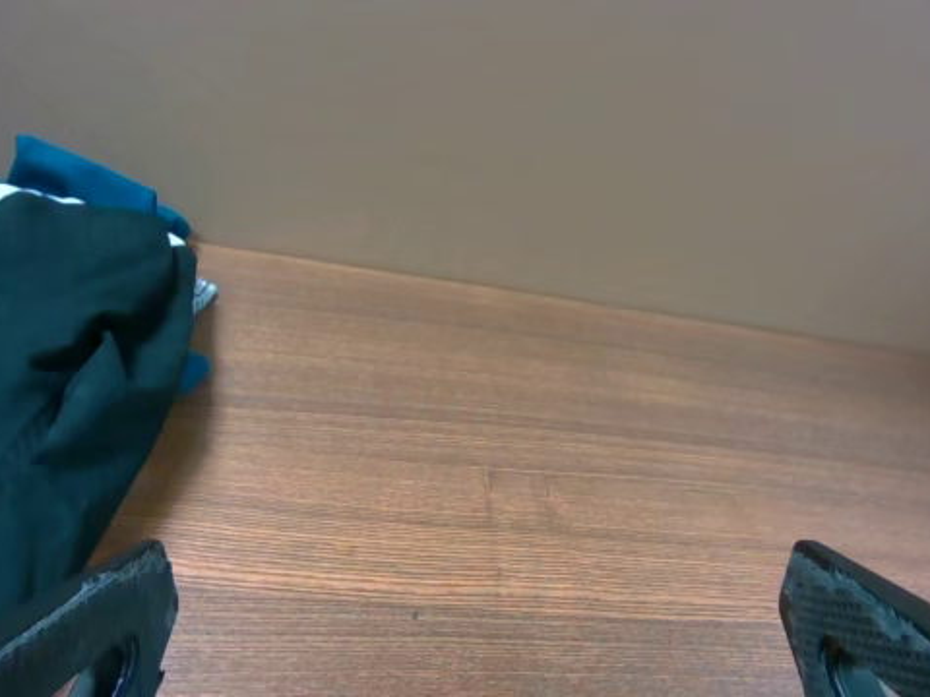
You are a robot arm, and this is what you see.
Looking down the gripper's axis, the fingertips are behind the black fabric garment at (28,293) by 24.1 cm.
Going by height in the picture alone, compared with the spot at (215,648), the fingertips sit higher.
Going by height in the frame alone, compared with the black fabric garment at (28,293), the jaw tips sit lower.
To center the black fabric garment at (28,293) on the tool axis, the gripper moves 24.4 cm to the left and 4.7 cm down.
